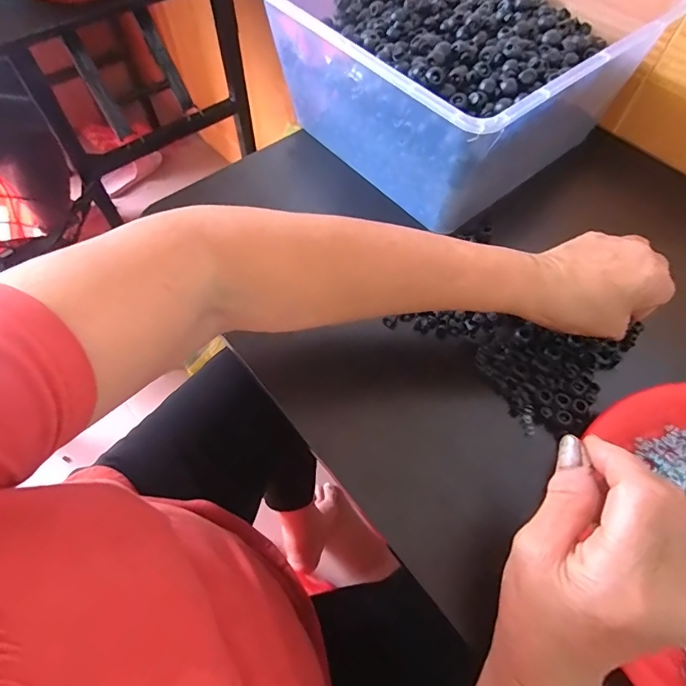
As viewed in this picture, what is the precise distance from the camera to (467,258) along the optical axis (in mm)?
295

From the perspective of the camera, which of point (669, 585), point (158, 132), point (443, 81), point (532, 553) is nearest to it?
point (669, 585)

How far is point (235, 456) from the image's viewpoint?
0.56 metres

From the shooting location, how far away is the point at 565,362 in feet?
1.21

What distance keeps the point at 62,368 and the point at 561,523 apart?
24.2cm

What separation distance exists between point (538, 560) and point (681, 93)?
1.645 ft

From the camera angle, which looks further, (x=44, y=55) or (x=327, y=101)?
(x=44, y=55)

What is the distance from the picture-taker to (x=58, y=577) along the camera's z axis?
0.18m

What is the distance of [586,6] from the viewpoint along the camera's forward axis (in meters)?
0.47

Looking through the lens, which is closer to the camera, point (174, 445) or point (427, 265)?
point (427, 265)

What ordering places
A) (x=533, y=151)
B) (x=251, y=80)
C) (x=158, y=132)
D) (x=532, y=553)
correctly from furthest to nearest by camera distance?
(x=251, y=80) → (x=158, y=132) → (x=533, y=151) → (x=532, y=553)

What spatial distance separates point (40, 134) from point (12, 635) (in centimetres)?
116.3

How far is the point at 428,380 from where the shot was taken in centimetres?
41.6

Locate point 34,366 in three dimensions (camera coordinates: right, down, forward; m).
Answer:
(-0.125, 0.009, 0.180)

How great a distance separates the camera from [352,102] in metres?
0.41

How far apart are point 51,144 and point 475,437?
45.45 inches

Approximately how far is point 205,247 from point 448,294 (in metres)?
0.16

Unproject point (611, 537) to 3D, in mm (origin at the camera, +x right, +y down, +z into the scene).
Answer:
(117, 84, 198)

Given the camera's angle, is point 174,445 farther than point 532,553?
Yes

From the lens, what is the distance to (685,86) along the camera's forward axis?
447mm

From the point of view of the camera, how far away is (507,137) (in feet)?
1.17

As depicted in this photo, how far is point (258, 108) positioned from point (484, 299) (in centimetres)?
99.6

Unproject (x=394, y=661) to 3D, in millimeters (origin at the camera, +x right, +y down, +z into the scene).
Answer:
(51, 319, 458)
